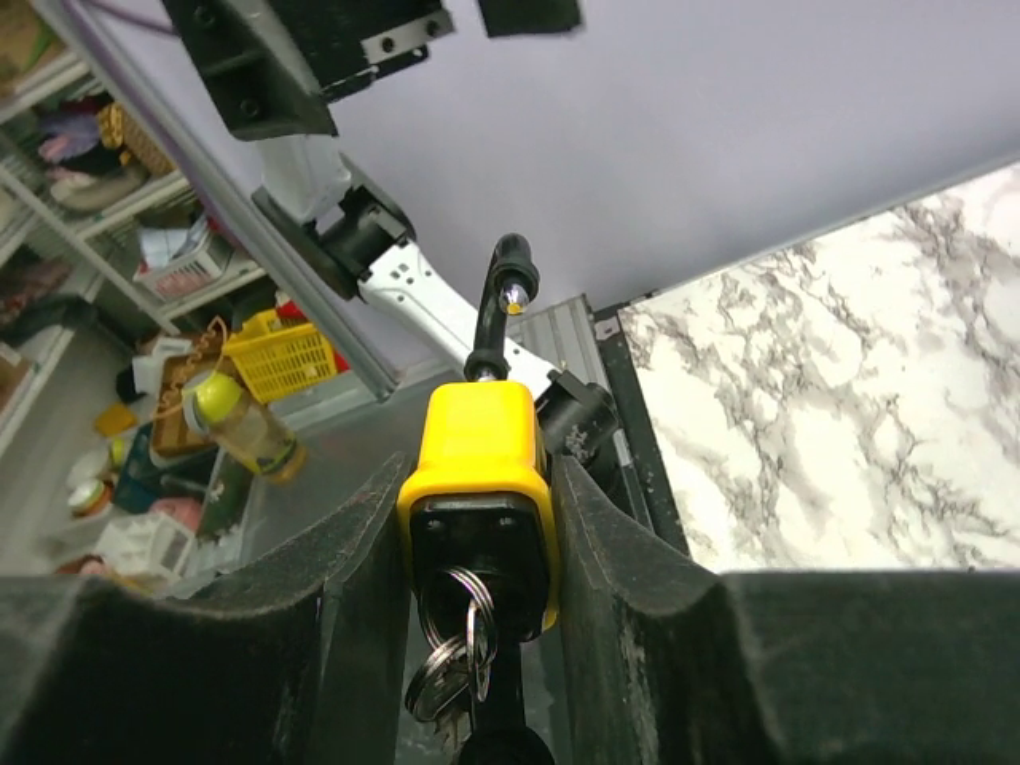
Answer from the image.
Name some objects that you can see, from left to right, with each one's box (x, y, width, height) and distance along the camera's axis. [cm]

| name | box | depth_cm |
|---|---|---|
| white metal shelf | [0, 51, 89, 73] | 174.1 |
| white metal shelf | [0, 164, 177, 169] | 215.5 |
| white metal shelf | [70, 172, 120, 67] | 197.9 |
| white plastic basket | [94, 512, 102, 79] | 173.6 |
| wicker basket | [97, 104, 78, 73] | 185.1 |
| white plastic basket | [134, 231, 99, 70] | 217.7 |
| white metal shelf | [161, 253, 105, 67] | 221.1 |
| bottle with yellow cap | [185, 371, 123, 112] | 72.6 |
| yellow plastic basket | [223, 309, 120, 94] | 187.7 |

